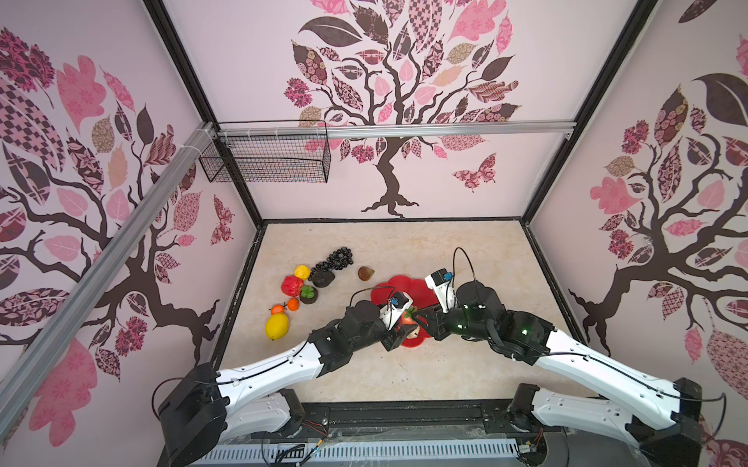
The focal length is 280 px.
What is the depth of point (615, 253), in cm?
82.0
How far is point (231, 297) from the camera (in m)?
1.049
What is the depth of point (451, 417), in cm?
76.9
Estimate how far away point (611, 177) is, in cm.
83.1
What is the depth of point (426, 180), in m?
1.150
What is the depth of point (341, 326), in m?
0.604
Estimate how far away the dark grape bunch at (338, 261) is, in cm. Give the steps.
Physical size: about 12.8 cm
Edge pixels: (323, 270), (352, 252)
Size in pixels = sqrt((352 - 323)^2 + (270 - 252)^2) = 34 px
Depth = focal length * physical size / size in pixels = 280 * 12.8 / 34 = 105.4 cm
